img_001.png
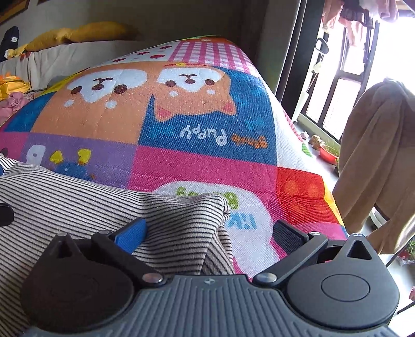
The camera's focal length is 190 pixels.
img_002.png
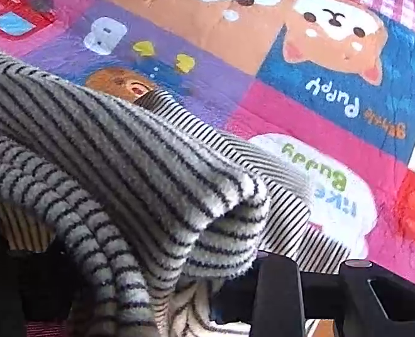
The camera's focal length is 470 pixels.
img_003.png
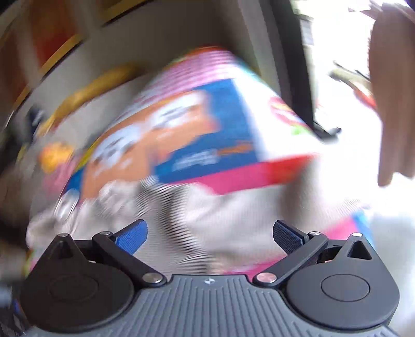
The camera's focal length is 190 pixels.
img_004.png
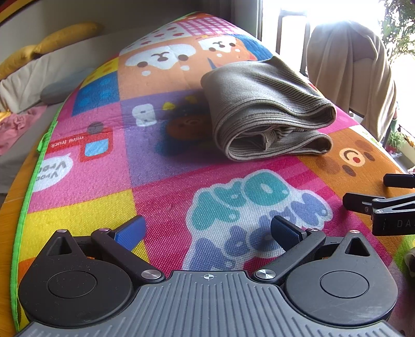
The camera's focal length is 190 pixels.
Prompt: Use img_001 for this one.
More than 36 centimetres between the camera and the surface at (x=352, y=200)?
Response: yes

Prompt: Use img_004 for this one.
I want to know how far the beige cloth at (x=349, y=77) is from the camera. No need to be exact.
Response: The camera depth at the beige cloth at (x=349, y=77) is 75 centimetres.

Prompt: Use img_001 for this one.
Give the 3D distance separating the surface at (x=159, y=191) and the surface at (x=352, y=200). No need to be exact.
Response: In the real scene, the surface at (x=159, y=191) and the surface at (x=352, y=200) are separated by 84 centimetres, point to point.

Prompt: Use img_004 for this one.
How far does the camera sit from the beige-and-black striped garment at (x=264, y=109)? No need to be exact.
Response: Measured from the camera, the beige-and-black striped garment at (x=264, y=109) is 19 centimetres away.

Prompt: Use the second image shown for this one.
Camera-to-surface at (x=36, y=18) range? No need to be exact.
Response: The photo places the surface at (x=36, y=18) at a depth of 46 centimetres.

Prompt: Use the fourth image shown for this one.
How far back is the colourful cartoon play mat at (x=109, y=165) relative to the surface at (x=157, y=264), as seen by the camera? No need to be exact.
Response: The difference in camera distance, the colourful cartoon play mat at (x=109, y=165) minus the surface at (x=157, y=264), is 8 centimetres.

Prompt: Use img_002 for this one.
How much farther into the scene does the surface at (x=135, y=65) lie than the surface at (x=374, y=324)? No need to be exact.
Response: Relative to the camera, the surface at (x=135, y=65) is deeper than the surface at (x=374, y=324) by 40 centimetres.

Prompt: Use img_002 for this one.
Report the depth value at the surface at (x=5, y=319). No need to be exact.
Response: In camera coordinates, the surface at (x=5, y=319) has a depth of 7 centimetres.

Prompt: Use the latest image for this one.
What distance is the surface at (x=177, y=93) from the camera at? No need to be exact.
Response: The camera sees the surface at (x=177, y=93) at a depth of 33 centimetres.

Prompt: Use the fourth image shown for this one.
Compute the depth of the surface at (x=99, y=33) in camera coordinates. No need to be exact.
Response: The distance between the lens and the surface at (x=99, y=33) is 77 centimetres.

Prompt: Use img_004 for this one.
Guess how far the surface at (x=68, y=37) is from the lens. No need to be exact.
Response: The camera depth at the surface at (x=68, y=37) is 65 centimetres.

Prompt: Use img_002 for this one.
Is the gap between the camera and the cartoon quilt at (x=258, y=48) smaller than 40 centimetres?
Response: no

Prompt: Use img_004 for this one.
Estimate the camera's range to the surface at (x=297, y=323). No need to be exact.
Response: Along the camera's viewing axis, the surface at (x=297, y=323) is 4 centimetres out.

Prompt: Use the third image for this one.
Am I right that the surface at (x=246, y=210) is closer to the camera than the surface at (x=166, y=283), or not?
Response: no

